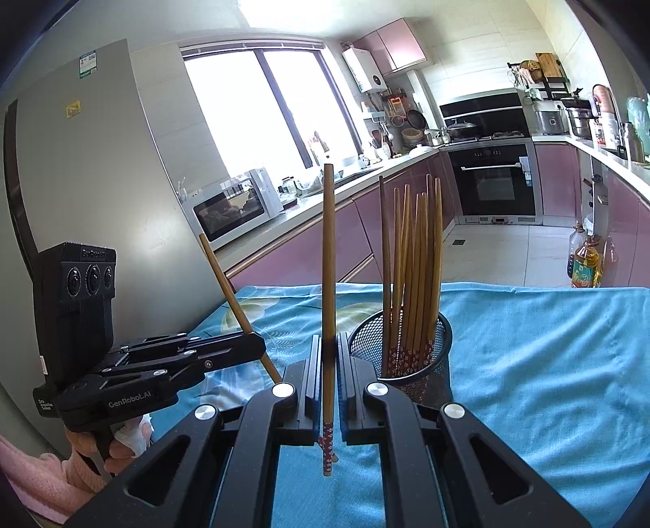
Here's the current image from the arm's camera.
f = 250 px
Input: For the log: distance between the point at 341,183 and the point at 439,147?
(A) 0.26 meters
(B) 1.12 meters
(C) 0.54 meters
Output: B
Input: Along the viewing direction, how far away is the point at 237,356?
(A) 0.08 meters
(B) 0.14 meters
Output: B
Input: Distance from the point at 237,356 to the point at 470,183?
(A) 2.41 meters
(B) 1.43 meters
Output: A
Input: Depth to the point at 270,192, please.
(A) 0.78 meters
(B) 0.56 meters
(C) 1.10 meters
Output: C
Input: I'd like the distance from the camera to the point at 470,183.
(A) 8.67 meters
(B) 4.05 meters
(C) 1.89 meters
(D) 0.88 meters
Output: C
Input: Nearer to camera: the point at 419,368, or the point at 439,147?
(A) the point at 419,368
(B) the point at 439,147
Output: A
Input: For this image, determine the depth of the point at 341,183.
(A) 3.31 meters
(B) 1.65 meters
Output: B
Input: Checking: how far is the point at 530,207 from my camera right now?
(A) 5.33 meters
(B) 2.89 meters
(C) 9.82 meters
(D) 1.57 meters
Output: D
